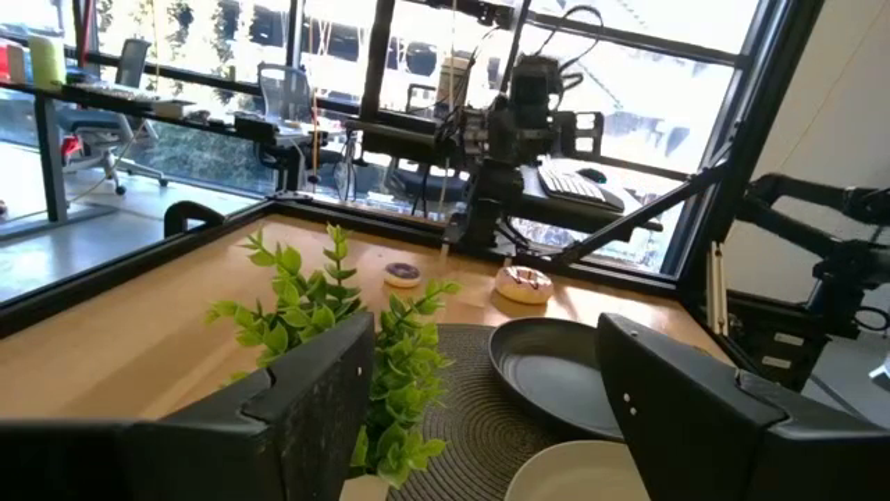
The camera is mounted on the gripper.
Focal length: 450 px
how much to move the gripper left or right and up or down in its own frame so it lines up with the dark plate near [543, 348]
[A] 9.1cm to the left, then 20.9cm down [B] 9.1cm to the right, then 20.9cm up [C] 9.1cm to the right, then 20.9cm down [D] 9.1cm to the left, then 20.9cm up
[C]
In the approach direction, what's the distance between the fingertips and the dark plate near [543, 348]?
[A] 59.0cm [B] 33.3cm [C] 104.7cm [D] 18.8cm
[B]
